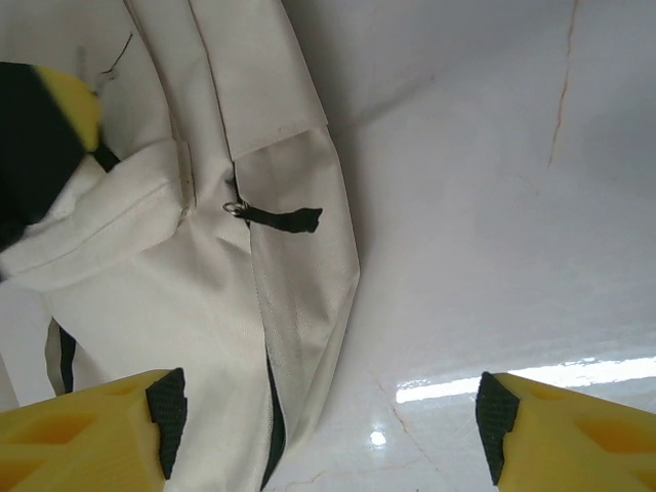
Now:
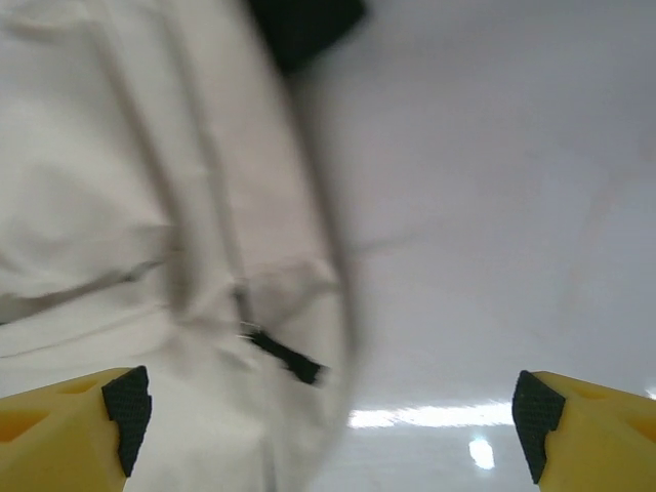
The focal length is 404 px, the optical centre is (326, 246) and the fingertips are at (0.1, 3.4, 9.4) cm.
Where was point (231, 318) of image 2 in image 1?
[226, 202]
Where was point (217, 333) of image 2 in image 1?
[217, 220]
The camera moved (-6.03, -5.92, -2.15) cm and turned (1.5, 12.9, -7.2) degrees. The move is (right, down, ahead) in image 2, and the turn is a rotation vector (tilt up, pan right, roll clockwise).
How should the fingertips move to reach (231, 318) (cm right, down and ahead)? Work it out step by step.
Same point in image 1: (226, 202)
Lens distortion: small
Without the rotation = (226, 202) rotated by (-1.5, -12.9, 7.2) degrees = (129, 190)
Parallax in y = 190 − 318 = -128 px
Pixels from centre = 190 − 246 = -56 px
Depth = (focal length × move down − pixels from centre × move ahead) ÷ parallax = (404 × (-5.92) − (-56) × (-2.15)) ÷ (-128) = (-2391.68 − 120.4) ÷ (-128) = -2512.08 ÷ (-128) = 19.6 cm
Right of the camera = (x − centre x) × depth ÷ focal length = (231 − 326) × 19.6 ÷ 404 = -4.6 cm
Down from the camera = (y − centre y) × depth ÷ focal length = (318 − 246) × 19.6 ÷ 404 = 3.5 cm
Offset = (right, down, depth) − fingertips = (-4.6, 3.5, 19.6) − (0.1, 3.4, 9.4) = (-4.7, 0.1, 10.2) cm
Between the fingers? no
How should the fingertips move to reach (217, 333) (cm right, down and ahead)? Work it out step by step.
Same point in image 1: (217, 220)
Lens distortion: small
Without the rotation = (217, 220) rotated by (-1.5, -12.9, 7.2) degrees = (116, 208)
Parallax in y = 208 − 333 = -125 px
Pixels from centre = 208 − 246 = -38 px
Depth = (focal length × move down − pixels from centre × move ahead) ÷ parallax = (404 × (-5.92) − (-38) × (-2.15)) ÷ (-125) = (-2391.68 − 81.7) ÷ (-125) = -2473.38 ÷ (-125) = 19.8 cm
Right of the camera = (x − centre x) × depth ÷ focal length = (217 − 326) × 19.8 ÷ 404 = -5.3 cm
Down from the camera = (y − centre y) × depth ÷ focal length = (333 − 246) × 19.8 ÷ 404 = 4.3 cm
Offset = (right, down, depth) − fingertips = (-5.3, 4.3, 19.8) − (0.1, 3.4, 9.4) = (-5.4, 0.9, 10.4) cm
Between the fingers? no
